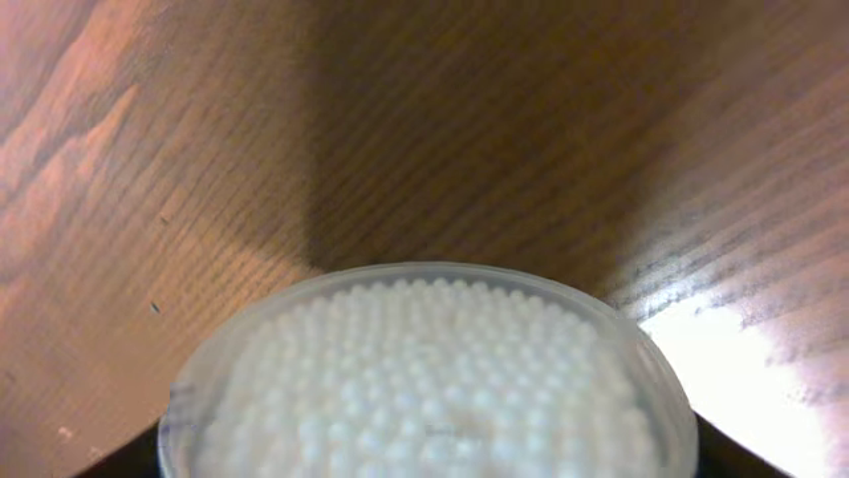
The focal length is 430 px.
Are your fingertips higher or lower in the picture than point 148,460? Higher.
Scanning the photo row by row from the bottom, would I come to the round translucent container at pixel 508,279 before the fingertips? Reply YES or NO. NO.
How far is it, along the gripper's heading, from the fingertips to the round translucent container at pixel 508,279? Roughly 20 mm.
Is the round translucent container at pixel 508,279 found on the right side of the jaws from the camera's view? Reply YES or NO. YES
